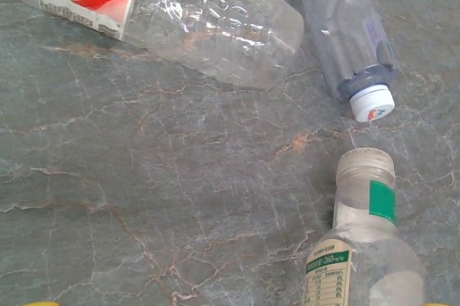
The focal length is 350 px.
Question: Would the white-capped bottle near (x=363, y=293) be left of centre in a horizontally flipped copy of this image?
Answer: Yes.

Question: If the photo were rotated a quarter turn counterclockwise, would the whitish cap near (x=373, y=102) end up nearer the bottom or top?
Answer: Top.

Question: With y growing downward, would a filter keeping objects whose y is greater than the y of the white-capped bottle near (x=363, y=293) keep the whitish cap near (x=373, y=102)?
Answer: No.

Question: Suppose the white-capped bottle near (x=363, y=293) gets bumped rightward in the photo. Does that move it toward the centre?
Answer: No.

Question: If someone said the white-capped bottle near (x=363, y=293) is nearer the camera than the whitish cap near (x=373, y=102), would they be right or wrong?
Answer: Right.

